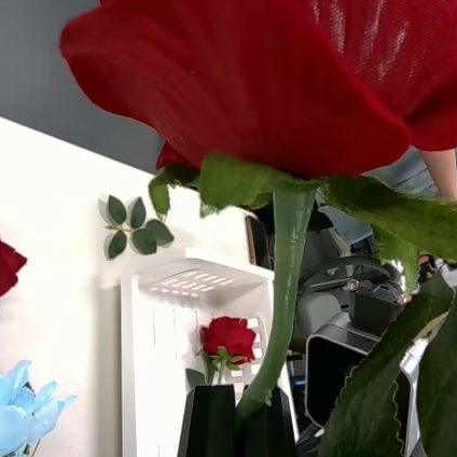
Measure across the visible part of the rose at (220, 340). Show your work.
Physical size ≈ 8.2 cm
Endpoints: (202, 340), (253, 340)
Apparent size = 253 − 202 = 51 px
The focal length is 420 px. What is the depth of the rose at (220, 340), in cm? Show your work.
Depth = focal length × physical size / apparent size = 420 × 8.2 / 51 = 67.5 cm
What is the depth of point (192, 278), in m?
0.636
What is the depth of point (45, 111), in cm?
155.7
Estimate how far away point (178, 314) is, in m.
0.659
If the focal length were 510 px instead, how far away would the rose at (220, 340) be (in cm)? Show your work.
Depth = focal length × physical size / apparent size = 510 × 8.2 / 51 = 82.0 cm
